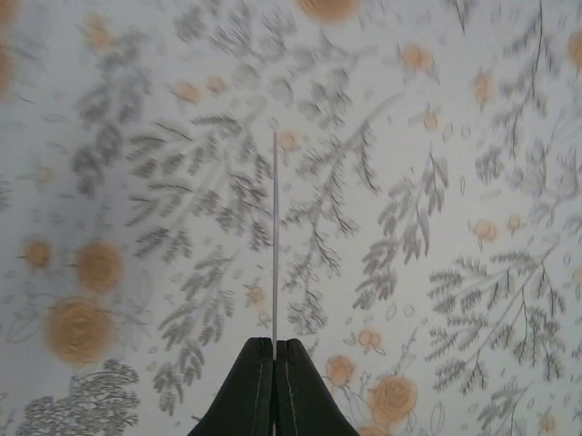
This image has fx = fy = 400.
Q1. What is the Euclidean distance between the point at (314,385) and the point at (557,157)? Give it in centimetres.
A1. Roughly 25.7 cm.

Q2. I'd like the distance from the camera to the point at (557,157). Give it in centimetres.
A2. Roughly 25.4 cm.

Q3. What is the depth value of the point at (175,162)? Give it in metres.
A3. Roughly 0.236 m.

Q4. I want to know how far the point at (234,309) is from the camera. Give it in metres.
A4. Roughly 0.241 m.

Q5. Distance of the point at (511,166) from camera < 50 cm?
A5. Yep.

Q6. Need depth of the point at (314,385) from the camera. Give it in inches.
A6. Roughly 2.7 in.

